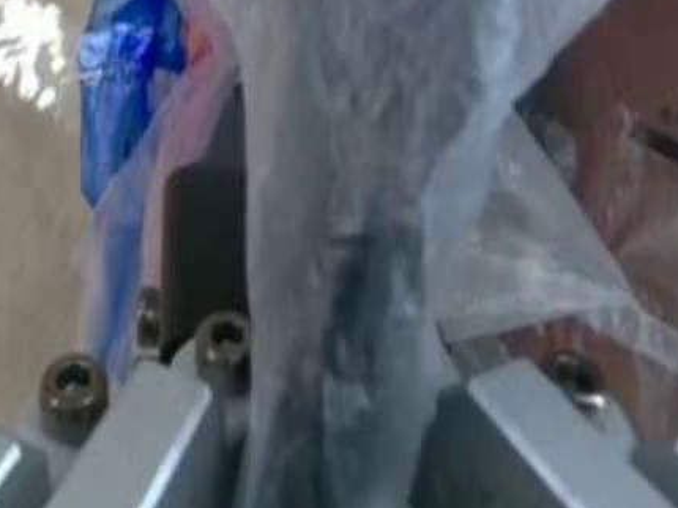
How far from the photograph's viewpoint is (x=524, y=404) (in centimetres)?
9.2

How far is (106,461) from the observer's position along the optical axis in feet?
0.261

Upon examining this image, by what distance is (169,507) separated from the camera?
81 millimetres

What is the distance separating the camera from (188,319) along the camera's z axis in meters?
0.113

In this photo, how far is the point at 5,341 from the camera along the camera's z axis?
430 mm
